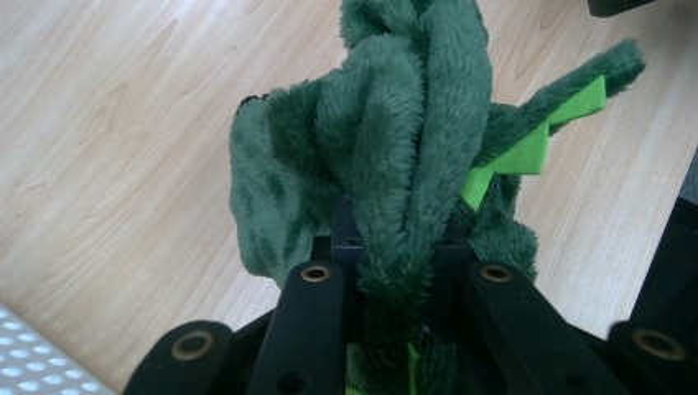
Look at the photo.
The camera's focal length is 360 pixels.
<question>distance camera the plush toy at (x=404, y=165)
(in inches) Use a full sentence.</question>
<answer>The camera sees the plush toy at (x=404, y=165) at a depth of 3.1 inches.</answer>
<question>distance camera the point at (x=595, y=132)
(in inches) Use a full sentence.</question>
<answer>The camera sees the point at (x=595, y=132) at a depth of 10.0 inches.</answer>
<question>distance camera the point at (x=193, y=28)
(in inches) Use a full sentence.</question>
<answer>The camera sees the point at (x=193, y=28) at a depth of 11.8 inches.</answer>
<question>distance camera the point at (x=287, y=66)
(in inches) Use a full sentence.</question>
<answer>The camera sees the point at (x=287, y=66) at a depth of 11.2 inches.</answer>
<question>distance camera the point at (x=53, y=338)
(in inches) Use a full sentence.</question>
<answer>The camera sees the point at (x=53, y=338) at a depth of 9.5 inches.</answer>
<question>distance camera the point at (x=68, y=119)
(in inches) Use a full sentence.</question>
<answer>The camera sees the point at (x=68, y=119) at a depth of 11.2 inches.</answer>
